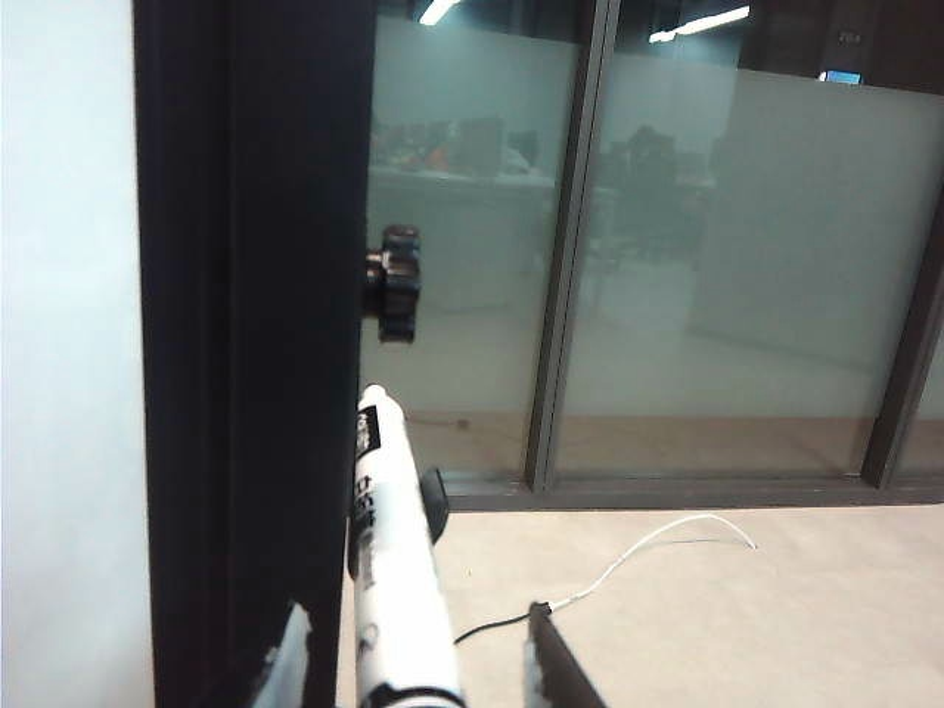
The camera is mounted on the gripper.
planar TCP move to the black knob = Left by 1 centimeter, then up by 3 centimeters
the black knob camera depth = 12 centimeters
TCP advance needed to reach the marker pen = 1 centimeter
